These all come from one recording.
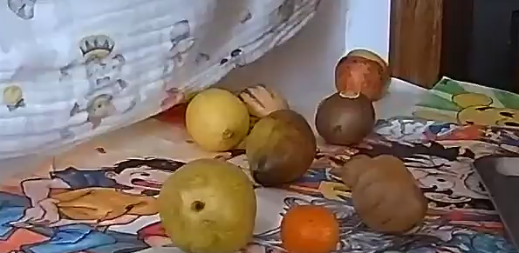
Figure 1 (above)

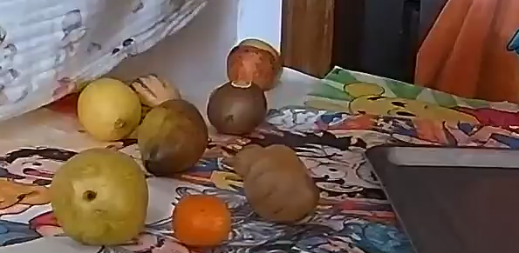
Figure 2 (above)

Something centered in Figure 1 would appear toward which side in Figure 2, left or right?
Left
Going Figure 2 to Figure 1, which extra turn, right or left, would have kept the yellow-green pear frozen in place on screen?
Right
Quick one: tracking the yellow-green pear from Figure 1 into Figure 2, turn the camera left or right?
Left
